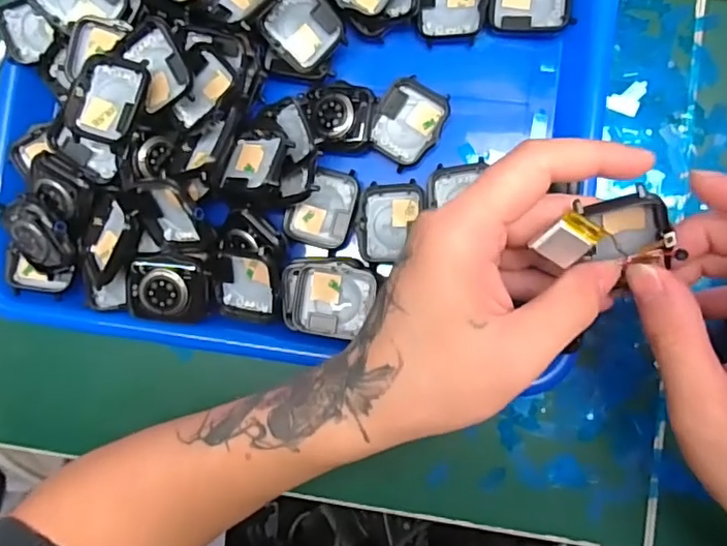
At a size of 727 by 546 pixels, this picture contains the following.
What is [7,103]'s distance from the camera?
32.1 centimetres

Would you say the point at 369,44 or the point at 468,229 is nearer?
the point at 468,229

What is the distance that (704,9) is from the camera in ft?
1.013

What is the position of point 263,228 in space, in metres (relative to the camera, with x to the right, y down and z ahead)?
(-0.053, -0.025, 0.302)

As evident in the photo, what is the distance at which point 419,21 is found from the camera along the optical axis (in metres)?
0.314

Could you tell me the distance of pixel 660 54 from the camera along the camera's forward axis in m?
0.312

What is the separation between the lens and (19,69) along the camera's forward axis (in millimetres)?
321

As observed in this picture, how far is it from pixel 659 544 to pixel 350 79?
302 millimetres

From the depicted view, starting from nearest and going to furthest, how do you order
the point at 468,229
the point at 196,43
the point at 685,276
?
the point at 468,229
the point at 685,276
the point at 196,43

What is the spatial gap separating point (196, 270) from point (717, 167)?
283 millimetres

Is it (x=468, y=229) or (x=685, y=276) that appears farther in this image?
(x=685, y=276)

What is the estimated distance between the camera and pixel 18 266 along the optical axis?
326 millimetres

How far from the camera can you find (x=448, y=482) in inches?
12.61

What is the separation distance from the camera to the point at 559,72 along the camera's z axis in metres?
0.311

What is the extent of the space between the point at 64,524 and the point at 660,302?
0.284m

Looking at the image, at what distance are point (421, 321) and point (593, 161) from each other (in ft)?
0.271

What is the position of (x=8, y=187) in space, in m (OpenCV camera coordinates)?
(-0.202, -0.049, 0.324)

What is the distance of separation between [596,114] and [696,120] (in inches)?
2.56

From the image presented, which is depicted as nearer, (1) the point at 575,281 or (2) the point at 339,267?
(1) the point at 575,281

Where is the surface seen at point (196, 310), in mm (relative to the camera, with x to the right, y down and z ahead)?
(-88, 19, 306)

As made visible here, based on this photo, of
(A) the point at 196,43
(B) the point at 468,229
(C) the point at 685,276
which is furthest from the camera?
(A) the point at 196,43

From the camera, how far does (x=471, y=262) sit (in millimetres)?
205

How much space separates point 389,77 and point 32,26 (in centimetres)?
20.7
